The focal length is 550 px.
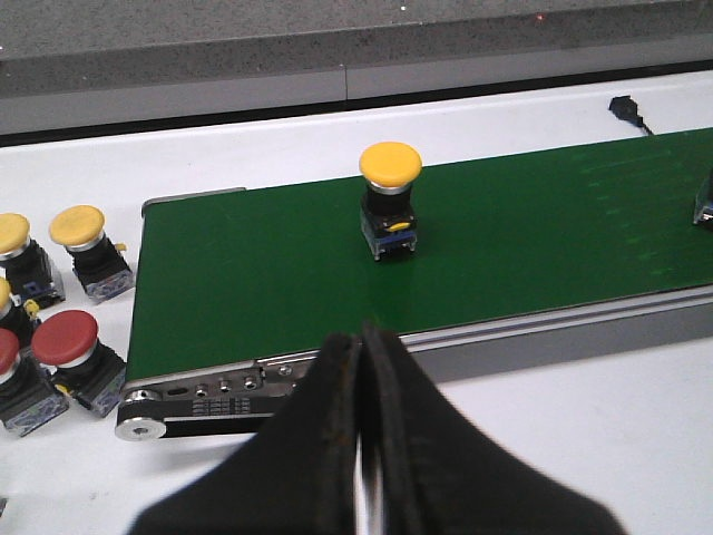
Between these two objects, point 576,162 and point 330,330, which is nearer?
point 330,330

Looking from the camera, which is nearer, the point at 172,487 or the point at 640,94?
the point at 172,487

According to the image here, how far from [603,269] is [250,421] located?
0.250 metres

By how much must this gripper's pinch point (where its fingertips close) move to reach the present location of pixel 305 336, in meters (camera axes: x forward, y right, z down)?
(0.225, -0.032, 0.024)

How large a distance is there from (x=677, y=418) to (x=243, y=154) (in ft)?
1.434

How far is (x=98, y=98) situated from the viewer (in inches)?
21.99

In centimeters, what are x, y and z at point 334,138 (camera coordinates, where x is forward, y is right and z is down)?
(58.0, -2.4, -11.2)

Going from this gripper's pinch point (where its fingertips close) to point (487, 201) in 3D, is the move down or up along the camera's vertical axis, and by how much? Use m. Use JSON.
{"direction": "up", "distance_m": 0.066}

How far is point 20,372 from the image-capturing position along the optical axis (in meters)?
0.347

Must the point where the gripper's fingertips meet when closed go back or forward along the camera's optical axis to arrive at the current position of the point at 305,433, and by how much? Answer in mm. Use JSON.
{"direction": "back", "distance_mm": 42}

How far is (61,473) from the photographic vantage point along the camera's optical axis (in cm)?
35.8

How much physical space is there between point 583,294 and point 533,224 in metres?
0.066

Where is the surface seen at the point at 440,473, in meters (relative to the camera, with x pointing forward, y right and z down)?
(0.063, 0.009, 0.026)

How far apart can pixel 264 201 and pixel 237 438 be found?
17.1cm

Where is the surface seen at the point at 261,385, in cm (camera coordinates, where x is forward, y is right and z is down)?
(33.5, -5.9, 8.5)

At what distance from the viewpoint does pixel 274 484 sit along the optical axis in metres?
0.061

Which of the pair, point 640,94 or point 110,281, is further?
point 640,94

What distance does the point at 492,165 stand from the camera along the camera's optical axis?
44.4cm

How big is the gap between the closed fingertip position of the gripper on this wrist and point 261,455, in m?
0.050

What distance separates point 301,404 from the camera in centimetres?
8.3

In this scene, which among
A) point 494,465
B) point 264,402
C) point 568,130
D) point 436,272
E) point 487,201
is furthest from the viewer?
point 568,130

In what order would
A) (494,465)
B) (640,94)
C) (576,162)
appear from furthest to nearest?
1. (640,94)
2. (576,162)
3. (494,465)

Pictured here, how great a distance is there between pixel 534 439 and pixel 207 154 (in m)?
0.401

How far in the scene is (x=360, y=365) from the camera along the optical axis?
100mm

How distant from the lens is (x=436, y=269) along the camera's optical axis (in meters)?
0.374

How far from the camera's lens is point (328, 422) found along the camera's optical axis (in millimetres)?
77

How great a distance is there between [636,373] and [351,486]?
39.0 cm
